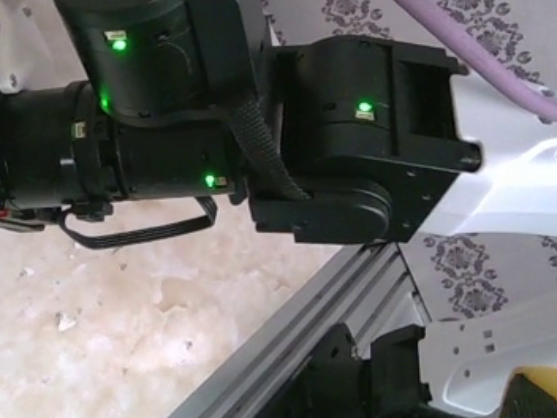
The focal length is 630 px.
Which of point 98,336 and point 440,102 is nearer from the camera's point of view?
point 440,102

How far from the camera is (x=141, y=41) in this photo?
0.195 m

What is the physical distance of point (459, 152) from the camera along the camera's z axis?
0.243 meters

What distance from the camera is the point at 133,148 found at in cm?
25.5

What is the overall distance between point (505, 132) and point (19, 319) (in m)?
0.301

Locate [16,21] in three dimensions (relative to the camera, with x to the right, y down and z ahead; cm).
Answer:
(-12.5, -9.0, 28.0)

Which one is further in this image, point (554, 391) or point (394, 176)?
point (394, 176)

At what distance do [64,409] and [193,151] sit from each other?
231mm

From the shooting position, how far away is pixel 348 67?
252 millimetres

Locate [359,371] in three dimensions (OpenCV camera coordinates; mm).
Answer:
(68, 139, 565)

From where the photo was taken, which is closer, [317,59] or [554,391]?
[554,391]

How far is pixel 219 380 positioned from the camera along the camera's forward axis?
522 mm

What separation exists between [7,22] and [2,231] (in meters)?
0.162

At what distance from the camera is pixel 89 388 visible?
0.414 m

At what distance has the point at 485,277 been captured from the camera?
0.840m

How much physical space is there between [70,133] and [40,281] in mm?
184

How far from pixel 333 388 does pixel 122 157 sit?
0.374 m

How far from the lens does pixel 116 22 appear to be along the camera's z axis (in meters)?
0.187

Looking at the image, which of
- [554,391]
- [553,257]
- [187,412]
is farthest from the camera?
[553,257]

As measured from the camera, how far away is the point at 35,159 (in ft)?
0.843

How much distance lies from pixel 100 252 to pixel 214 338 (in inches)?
5.24

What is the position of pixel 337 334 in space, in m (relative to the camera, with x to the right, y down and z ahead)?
(0.060, 0.130, 0.676)

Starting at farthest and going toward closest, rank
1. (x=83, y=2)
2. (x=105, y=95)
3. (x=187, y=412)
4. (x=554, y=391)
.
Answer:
(x=187, y=412) > (x=105, y=95) > (x=83, y=2) > (x=554, y=391)
